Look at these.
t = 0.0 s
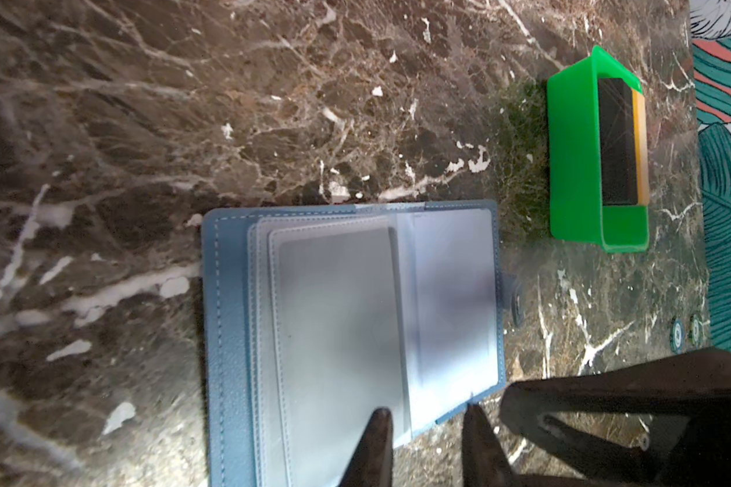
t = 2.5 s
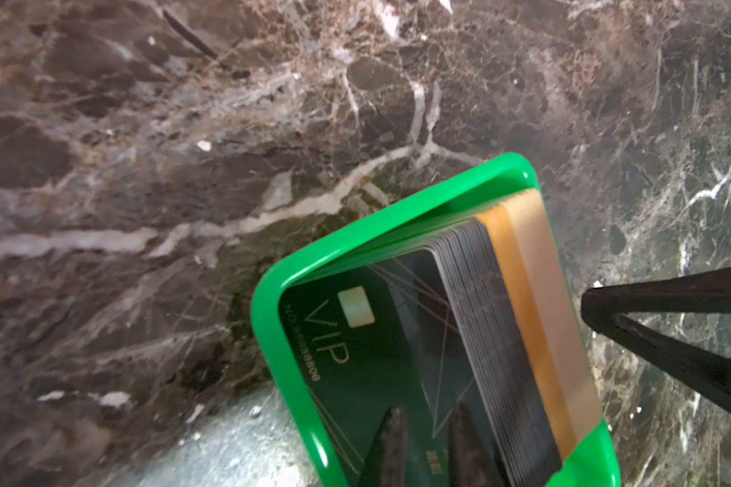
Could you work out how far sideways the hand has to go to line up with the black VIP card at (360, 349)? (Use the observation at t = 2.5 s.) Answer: Left by 1.8 cm.
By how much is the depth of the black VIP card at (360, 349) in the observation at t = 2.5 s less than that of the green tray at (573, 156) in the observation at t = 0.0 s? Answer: 15.4 cm.
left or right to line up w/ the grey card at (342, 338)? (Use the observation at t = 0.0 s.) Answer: Left.
